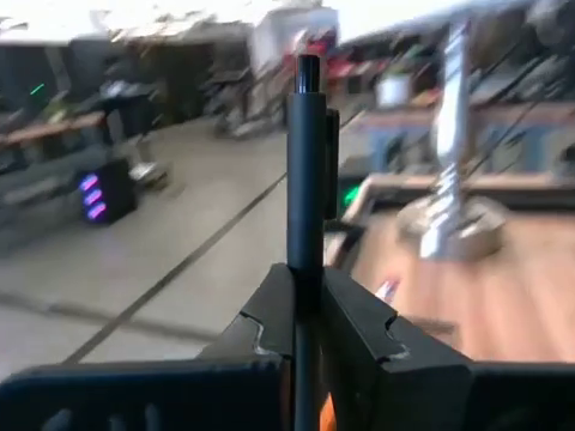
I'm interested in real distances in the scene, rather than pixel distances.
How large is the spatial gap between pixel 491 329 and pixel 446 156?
21.1 cm

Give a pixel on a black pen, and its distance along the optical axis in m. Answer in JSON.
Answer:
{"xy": [306, 180], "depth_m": 0.102}

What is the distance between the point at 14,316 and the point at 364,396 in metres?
2.484

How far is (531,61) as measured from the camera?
5.149 feet

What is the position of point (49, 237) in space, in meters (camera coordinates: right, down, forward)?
(-1.896, 0.177, 3.040)

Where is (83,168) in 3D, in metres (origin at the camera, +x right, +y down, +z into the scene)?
(-1.628, -0.376, 3.054)

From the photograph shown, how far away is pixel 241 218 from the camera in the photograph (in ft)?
9.966

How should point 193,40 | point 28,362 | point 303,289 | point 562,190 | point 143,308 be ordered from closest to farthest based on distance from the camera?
point 303,289, point 562,190, point 28,362, point 143,308, point 193,40

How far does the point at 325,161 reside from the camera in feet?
0.340

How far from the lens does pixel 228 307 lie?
1926mm

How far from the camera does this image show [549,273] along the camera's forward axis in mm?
415

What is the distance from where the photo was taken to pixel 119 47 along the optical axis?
3.914m

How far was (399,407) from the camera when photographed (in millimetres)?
52

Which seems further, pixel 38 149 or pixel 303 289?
pixel 38 149

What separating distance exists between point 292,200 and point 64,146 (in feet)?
12.133

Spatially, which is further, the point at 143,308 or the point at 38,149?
the point at 38,149

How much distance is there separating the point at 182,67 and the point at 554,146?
4343mm

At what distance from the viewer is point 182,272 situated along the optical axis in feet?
7.580
